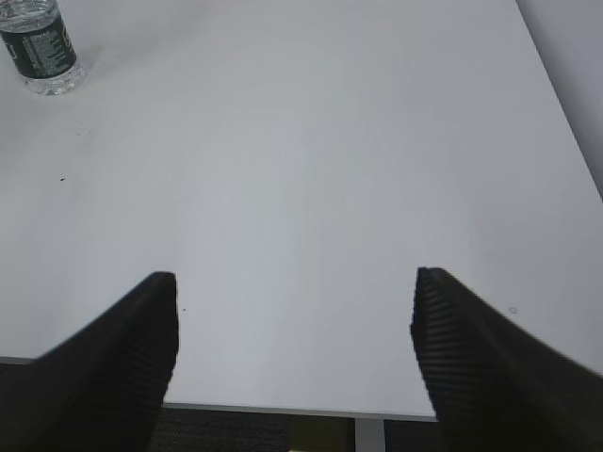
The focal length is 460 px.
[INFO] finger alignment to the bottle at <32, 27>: 23.7 cm to the left, then 4.8 cm up.
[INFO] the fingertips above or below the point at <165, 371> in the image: Above.
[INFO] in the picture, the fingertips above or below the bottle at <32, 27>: Below.
